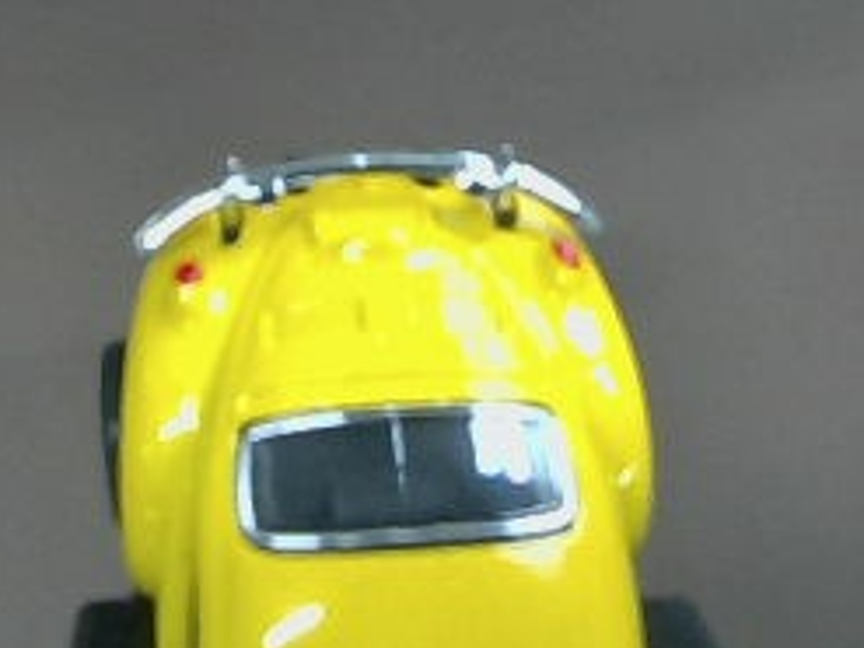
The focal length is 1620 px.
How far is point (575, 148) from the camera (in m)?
0.19
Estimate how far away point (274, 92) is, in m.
0.18
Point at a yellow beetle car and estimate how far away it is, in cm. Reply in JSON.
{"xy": [379, 408], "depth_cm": 13.4}
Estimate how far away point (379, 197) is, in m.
0.15
